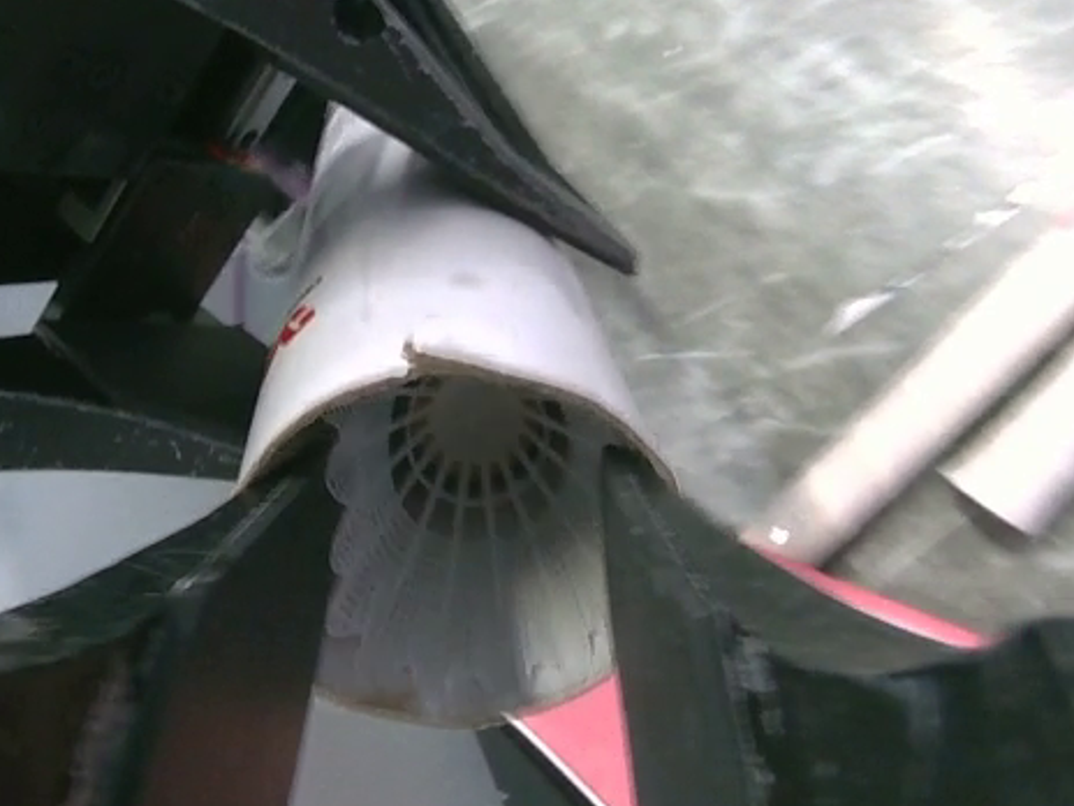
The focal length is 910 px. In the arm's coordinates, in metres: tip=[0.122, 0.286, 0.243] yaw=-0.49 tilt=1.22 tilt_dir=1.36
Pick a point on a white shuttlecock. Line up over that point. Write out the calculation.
White shuttlecock: at (471, 580)
Where the gripper would land: (539, 479)
Offset right in the picture ≈ -0.009 m
Offset up in the picture ≈ -0.017 m
Picture right, in the arm's axes = (cos(yaw), sin(yaw)) = (cos(-0.49), sin(-0.49)) = (0.882, -0.471)
Picture up, in the arm's axes = (-sin(yaw), cos(yaw)) = (0.471, 0.882)
Move = offset right × picture right + offset up × picture up = -0.009 × (0.882, -0.471) + (-0.017) × (0.471, 0.882) = (-0.016, -0.011) m
Goal = tip + move = (0.122, 0.286) + (-0.016, -0.011) = (0.106, 0.275) m
Length of the move = √((-0.016)² + (-0.011)²) = 0.019 m
Lined up before the move (within 0.02 m)? 0.019 < 0.02, so yes
